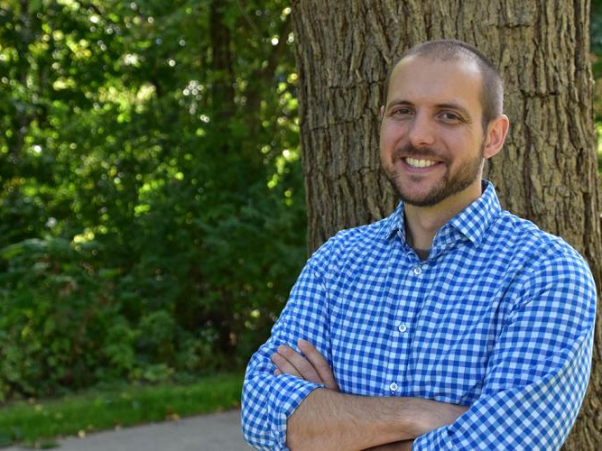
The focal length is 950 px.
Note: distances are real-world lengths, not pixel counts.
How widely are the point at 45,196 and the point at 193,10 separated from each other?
2.97m

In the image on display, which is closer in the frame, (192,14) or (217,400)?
(217,400)

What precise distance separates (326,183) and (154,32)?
5.81 metres

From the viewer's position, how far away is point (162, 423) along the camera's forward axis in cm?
728

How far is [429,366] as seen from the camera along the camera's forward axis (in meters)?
2.59

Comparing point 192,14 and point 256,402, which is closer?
point 256,402

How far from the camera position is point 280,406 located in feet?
8.88

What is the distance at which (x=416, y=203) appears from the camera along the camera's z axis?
8.99 ft

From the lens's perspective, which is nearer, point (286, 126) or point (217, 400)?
point (217, 400)

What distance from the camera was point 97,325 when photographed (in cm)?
884

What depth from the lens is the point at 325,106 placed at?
3898 mm

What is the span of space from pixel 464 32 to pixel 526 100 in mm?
352

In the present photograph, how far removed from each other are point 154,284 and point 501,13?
6560mm

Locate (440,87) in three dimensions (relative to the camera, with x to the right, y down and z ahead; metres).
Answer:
(0.40, -0.39, 2.70)

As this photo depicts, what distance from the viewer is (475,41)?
361 cm

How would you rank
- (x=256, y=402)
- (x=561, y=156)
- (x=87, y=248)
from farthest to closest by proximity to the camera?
(x=87, y=248) → (x=561, y=156) → (x=256, y=402)

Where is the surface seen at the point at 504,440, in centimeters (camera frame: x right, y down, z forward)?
(51, 53, 235)

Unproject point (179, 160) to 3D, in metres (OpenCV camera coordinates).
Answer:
(-1.27, -0.68, 9.88)

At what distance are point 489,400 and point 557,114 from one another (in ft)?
5.34

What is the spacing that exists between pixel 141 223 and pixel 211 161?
1.00 meters

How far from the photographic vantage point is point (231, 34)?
1024cm

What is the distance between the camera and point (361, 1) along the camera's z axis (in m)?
3.77

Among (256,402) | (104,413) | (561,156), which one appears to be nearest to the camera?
(256,402)
